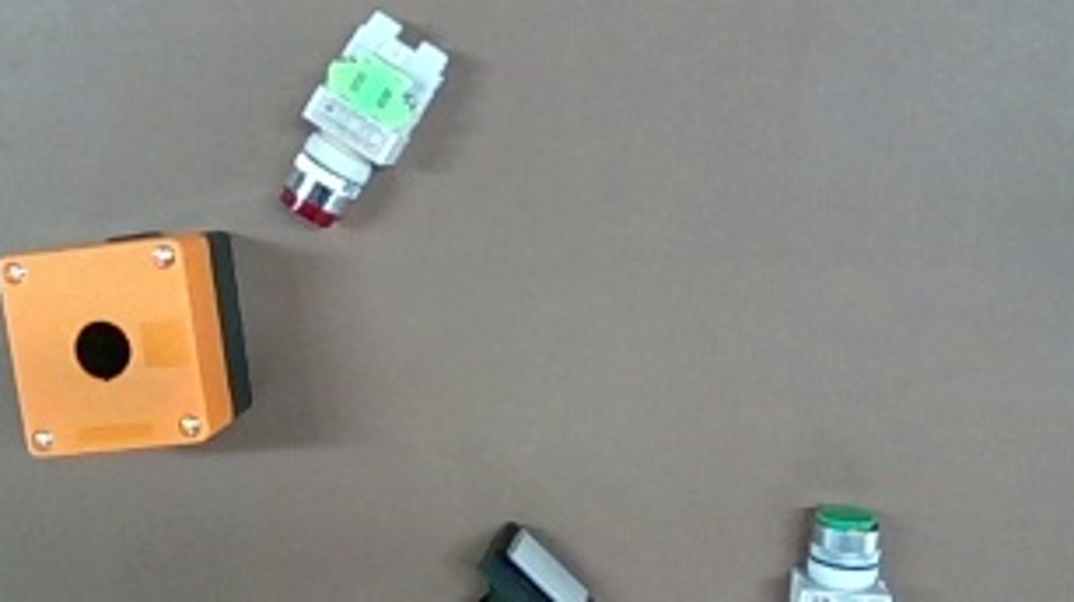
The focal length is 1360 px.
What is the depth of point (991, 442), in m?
0.556
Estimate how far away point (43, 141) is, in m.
0.558
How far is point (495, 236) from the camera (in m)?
0.554
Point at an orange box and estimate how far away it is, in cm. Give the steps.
Position in the image: (124, 327)
Edge pixels: (11, 360), (240, 331)
Apparent size = √((240 − 11)² + (360 − 331)²) = 231 px
Real size ≈ 8.7 cm
Depth = focal length × real size / apparent size = 1360 × 8.7 / 231 = 51.2 cm
